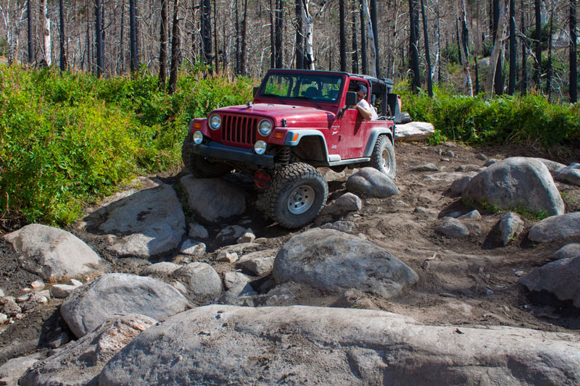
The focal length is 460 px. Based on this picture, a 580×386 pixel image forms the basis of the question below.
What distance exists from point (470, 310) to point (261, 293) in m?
2.02

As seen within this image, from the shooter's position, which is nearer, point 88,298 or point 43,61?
point 88,298

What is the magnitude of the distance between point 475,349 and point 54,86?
32.0 ft

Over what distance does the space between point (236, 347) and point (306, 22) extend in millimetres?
15283

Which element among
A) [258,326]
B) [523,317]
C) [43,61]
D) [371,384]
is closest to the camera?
[371,384]

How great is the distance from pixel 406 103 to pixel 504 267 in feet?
31.7

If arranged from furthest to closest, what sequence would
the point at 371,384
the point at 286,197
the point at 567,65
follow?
1. the point at 567,65
2. the point at 286,197
3. the point at 371,384

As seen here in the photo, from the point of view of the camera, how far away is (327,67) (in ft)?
157

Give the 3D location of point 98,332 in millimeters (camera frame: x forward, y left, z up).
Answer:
(3260, 1354, -983)

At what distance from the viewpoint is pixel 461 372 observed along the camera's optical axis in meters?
2.20

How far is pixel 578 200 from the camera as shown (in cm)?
691

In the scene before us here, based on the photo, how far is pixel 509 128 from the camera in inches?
476

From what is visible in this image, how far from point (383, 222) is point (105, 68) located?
39.6 m

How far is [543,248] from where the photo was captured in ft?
16.7

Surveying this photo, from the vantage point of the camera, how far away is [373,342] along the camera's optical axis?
244 cm

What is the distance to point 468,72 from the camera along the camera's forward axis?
18.1 meters

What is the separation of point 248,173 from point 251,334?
411 cm

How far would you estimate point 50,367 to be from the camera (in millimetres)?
2994

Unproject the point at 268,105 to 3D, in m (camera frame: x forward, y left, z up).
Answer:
(6.93, 0.32, 1.32)

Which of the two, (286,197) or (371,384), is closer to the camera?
(371,384)

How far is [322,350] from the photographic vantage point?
2.46m

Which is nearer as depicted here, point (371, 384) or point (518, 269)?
point (371, 384)

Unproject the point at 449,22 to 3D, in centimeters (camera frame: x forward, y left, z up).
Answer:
(4888, -1685, 1804)
